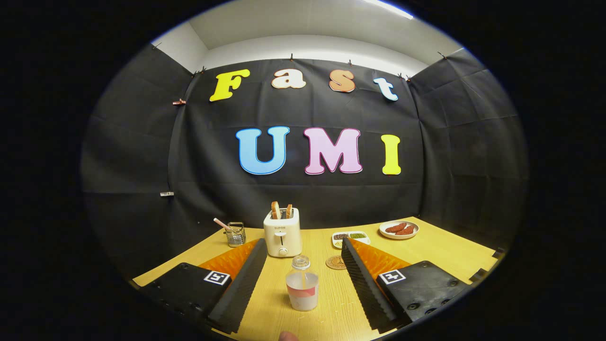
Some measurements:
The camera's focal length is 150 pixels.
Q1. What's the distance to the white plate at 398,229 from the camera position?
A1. 61.1 centimetres

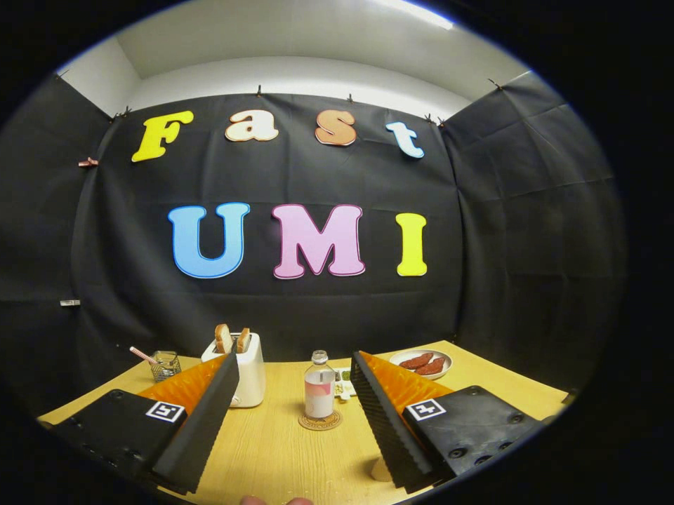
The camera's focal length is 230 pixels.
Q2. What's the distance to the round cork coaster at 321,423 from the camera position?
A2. 35.2 centimetres

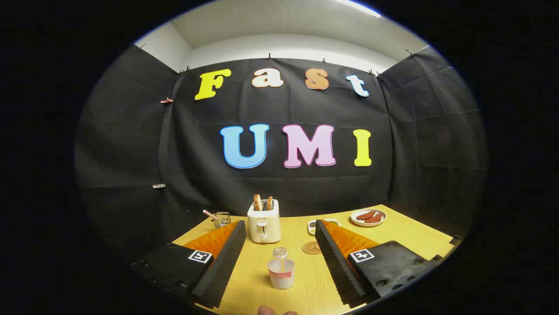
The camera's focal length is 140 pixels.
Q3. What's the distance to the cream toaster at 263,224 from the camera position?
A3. 47.2 centimetres

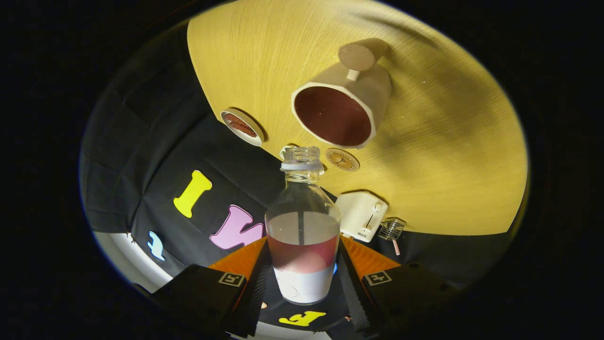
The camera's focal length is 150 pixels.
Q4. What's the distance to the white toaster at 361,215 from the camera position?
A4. 44.3 centimetres

